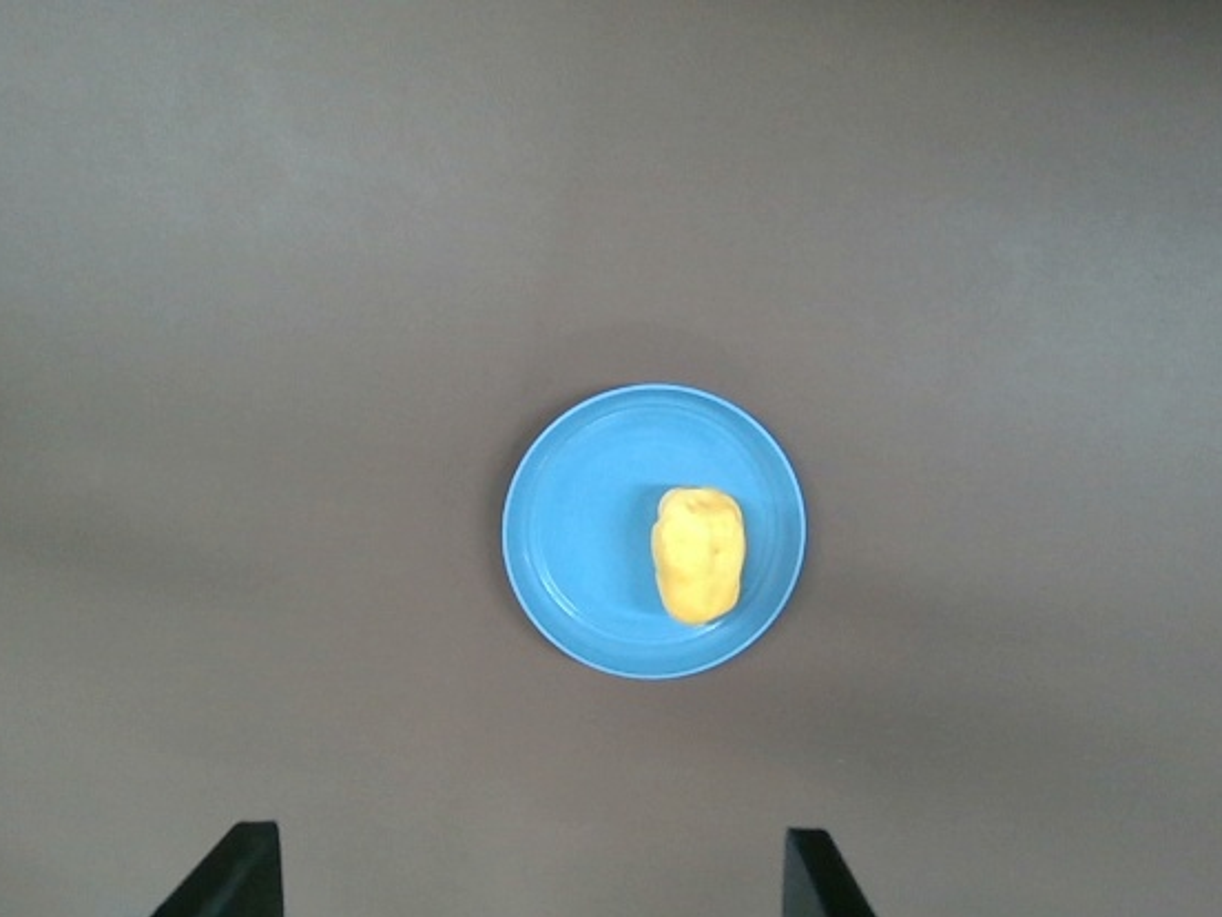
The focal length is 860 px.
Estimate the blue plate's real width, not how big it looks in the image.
About 198 mm, judging by the image.

